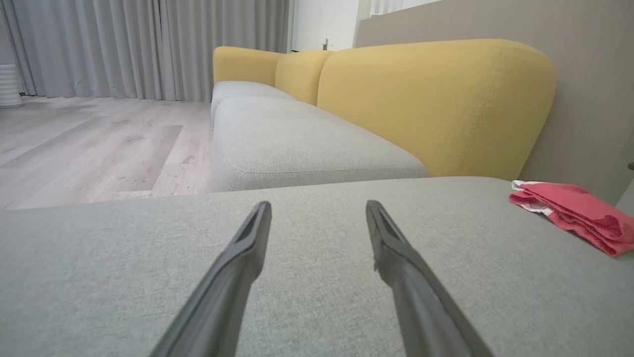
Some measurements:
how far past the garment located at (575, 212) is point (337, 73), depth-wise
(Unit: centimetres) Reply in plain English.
Relative to the garment located at (575, 212), point (337, 73) is further back by 97.9 cm.
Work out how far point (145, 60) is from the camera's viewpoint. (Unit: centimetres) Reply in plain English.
Point (145, 60) has a depth from the camera of 278.6 cm.
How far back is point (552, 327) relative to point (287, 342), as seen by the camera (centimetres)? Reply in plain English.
Point (552, 327) sits deeper in the scene than point (287, 342), by 2.8 cm.
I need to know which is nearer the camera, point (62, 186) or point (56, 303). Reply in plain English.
Checking point (62, 186) against point (56, 303), the one with less depth is point (56, 303).
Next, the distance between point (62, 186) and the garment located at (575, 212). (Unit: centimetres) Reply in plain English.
The distance of point (62, 186) from the garment located at (575, 212) is about 154.7 cm.
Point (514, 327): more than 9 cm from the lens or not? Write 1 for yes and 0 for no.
1
